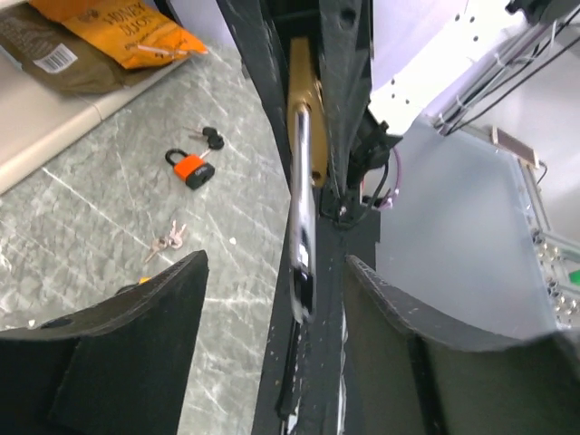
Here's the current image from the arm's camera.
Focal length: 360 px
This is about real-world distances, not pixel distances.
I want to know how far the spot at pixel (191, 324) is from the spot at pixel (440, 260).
About 0.58 m
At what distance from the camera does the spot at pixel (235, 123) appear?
About 0.61 m
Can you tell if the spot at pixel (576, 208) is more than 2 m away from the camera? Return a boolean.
False
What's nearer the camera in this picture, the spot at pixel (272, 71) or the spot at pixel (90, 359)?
The spot at pixel (90, 359)
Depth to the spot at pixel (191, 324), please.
About 0.12 m
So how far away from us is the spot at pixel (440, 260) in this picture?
About 0.62 m
